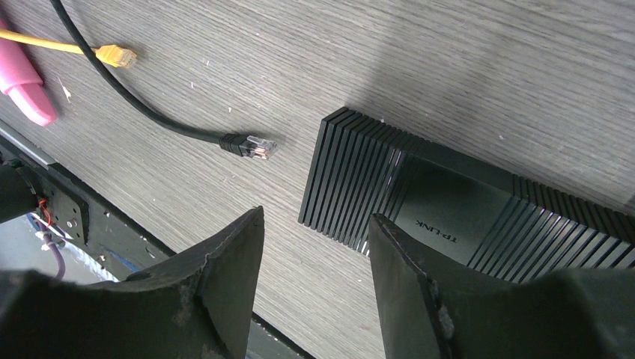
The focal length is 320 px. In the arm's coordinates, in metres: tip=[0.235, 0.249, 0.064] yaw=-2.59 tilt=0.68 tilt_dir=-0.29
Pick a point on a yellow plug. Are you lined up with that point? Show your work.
Yellow plug: at (117, 56)
Where the gripper would land, going straight down: (335, 197)
Offset right in the picture ≈ -0.178 m
Offset up in the picture ≈ 0.065 m
Picture right, in the arm's axes = (cos(yaw), sin(yaw)) = (cos(-2.59), sin(-2.59)) = (-0.852, -0.524)
Picture up, in the arm's axes = (-sin(yaw), cos(yaw)) = (0.524, -0.852)
Move = offset right · picture right + offset up · picture up = -0.178 · (-0.852, -0.524) + 0.065 · (0.524, -0.852) = (0.186, 0.038) m
Target = tip + move = (0.235, 0.249) + (0.186, 0.038) = (0.421, 0.287) m
Length of the move = √(0.186² + 0.038²) = 0.190 m
Lined up (within 0.02 m)? 0.190 ≥ 0.02, so no
